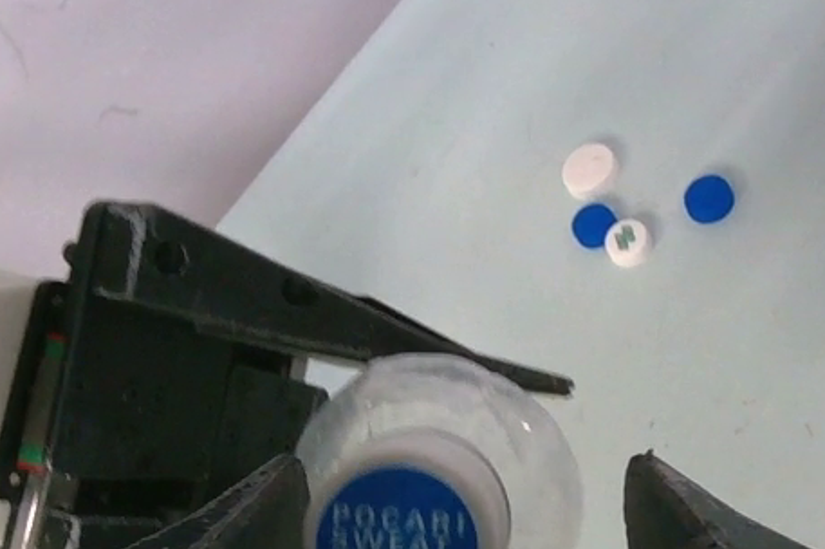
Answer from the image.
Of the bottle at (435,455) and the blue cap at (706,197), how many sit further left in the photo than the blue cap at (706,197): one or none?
one
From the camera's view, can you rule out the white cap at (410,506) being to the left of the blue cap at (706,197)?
no
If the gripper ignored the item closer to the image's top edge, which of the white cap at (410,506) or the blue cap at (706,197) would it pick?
the white cap
